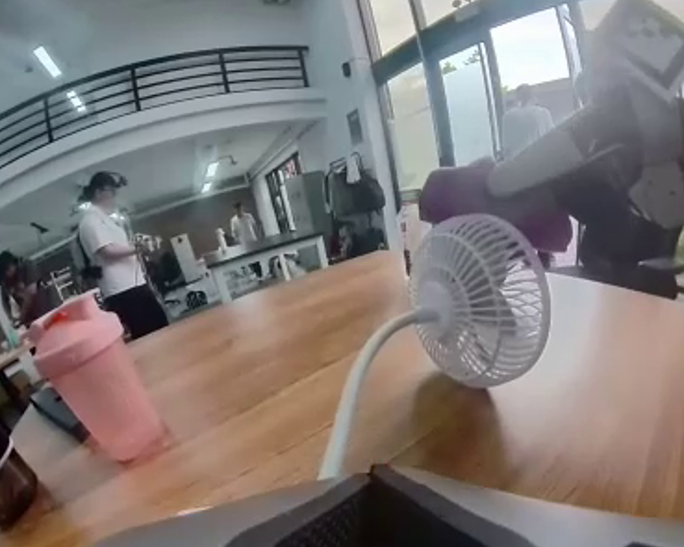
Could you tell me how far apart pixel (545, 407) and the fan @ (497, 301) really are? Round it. Roughly 4 inches in a straight line.
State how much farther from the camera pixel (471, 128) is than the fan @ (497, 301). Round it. I'd say 101 inches.
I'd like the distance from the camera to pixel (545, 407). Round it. It's roughly 7 inches from the lens.
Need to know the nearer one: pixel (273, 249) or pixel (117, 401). Pixel (117, 401) sits closer.
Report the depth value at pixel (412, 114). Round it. 133 inches from the camera.
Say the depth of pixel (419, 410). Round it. The depth is 8 inches.
